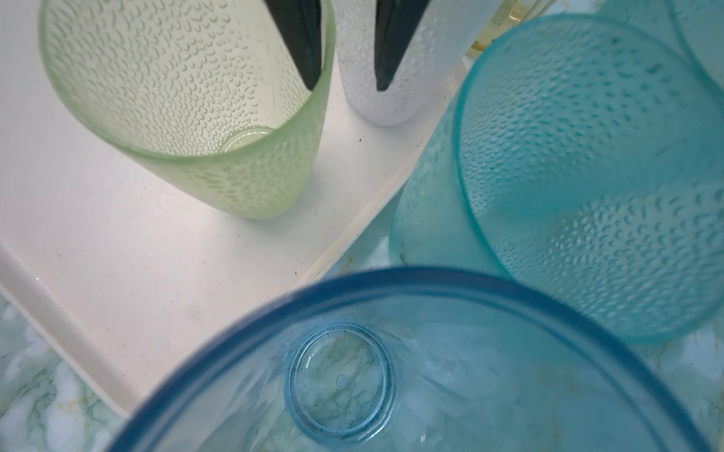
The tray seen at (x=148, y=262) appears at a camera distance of sixteen centimetres.
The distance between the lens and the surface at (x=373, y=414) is sixteen centimetres.
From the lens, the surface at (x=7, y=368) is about fourteen centimetres away.
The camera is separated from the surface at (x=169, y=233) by sixteen centimetres.
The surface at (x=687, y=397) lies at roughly nineteen centimetres from the camera.
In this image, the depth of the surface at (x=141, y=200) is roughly sixteen centimetres.
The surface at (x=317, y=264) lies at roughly seventeen centimetres from the camera.
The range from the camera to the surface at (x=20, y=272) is fifteen centimetres.
